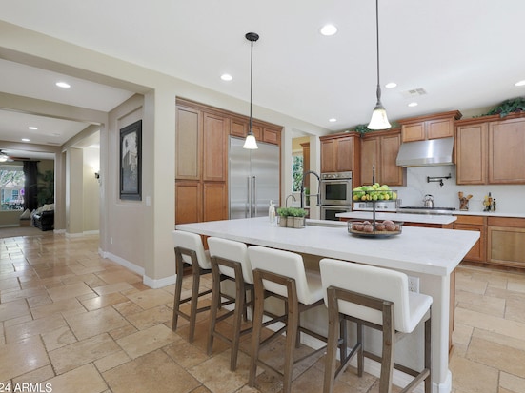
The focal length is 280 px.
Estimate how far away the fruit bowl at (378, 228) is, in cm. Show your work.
Edges: (347, 228), (402, 228)
Real size ≈ 38.4 cm
Size in pixels = 402 - 347 = 55 px
Depth = focal length * real size / size in pixels = 280 * 38.4 / 55 = 195.5 cm
